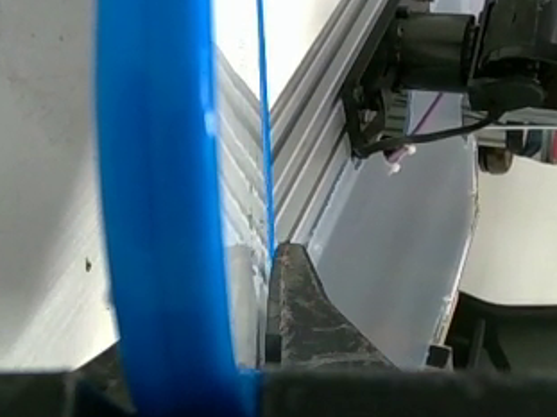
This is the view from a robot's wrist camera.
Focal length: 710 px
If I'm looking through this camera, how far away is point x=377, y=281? 0.643 metres.
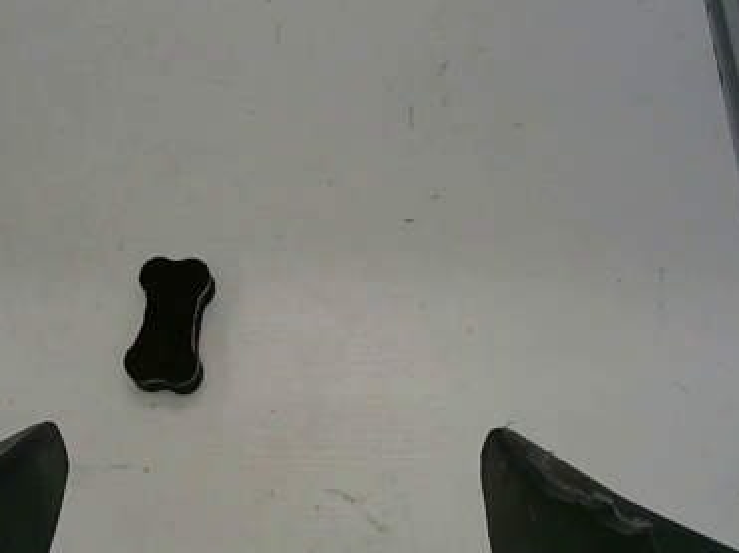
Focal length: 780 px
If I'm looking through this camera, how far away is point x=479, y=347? 0.427 metres.
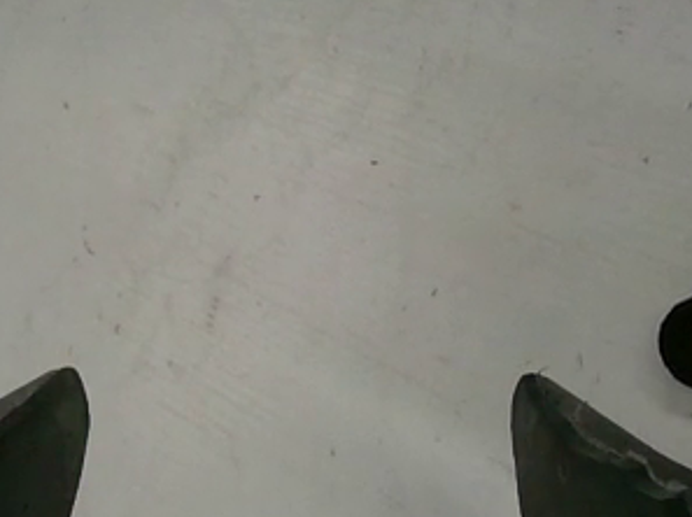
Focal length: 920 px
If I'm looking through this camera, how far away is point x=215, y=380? 0.303 metres.
